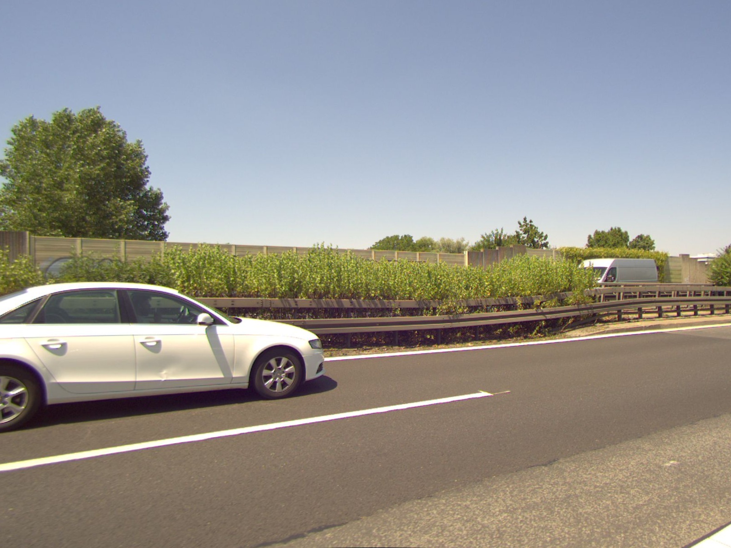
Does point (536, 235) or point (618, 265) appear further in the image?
point (536, 235)

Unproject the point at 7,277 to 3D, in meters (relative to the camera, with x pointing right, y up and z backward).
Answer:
(-5.79, -0.05, -7.48)

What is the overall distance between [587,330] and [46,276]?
43.6 ft

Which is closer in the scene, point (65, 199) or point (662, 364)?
point (662, 364)

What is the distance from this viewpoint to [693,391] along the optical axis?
6.07m

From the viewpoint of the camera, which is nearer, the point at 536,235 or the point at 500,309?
the point at 500,309

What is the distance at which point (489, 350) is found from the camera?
380 inches

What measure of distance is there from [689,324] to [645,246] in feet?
142

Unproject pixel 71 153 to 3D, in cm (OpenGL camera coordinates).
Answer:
(-1957, 775, -3072)

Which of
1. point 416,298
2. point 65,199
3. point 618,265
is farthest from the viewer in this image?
point 65,199

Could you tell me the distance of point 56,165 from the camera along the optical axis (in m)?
33.3

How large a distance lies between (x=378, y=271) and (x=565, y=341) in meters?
5.01

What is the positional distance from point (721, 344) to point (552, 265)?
5038 mm

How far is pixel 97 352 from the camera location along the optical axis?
4.97 meters

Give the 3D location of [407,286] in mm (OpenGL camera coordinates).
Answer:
(1065, -293, -11270)

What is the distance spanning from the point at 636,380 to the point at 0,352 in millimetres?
8037

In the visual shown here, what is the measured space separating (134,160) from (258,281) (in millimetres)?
29318

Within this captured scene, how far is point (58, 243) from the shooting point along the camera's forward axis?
78.7ft

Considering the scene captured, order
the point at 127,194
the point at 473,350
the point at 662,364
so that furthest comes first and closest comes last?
the point at 127,194
the point at 473,350
the point at 662,364

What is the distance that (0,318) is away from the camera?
5.51 metres

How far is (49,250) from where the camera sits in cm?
2376

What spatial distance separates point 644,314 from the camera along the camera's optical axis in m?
16.3

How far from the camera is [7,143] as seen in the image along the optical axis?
1233 inches
